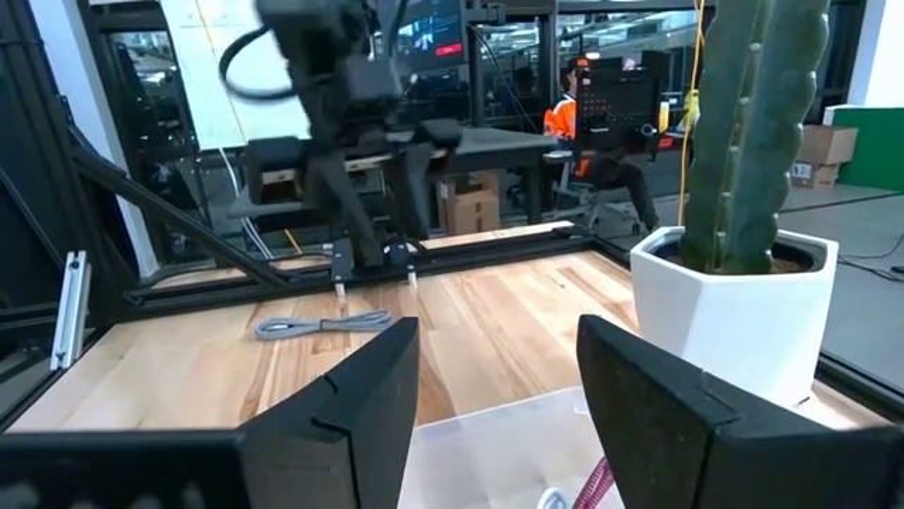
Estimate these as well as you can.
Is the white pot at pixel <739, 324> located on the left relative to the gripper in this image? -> no
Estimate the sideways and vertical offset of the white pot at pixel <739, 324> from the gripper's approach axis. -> Right: 18.0 cm / down: 9.9 cm.
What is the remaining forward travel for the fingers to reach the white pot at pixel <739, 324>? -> About 18.1 cm.
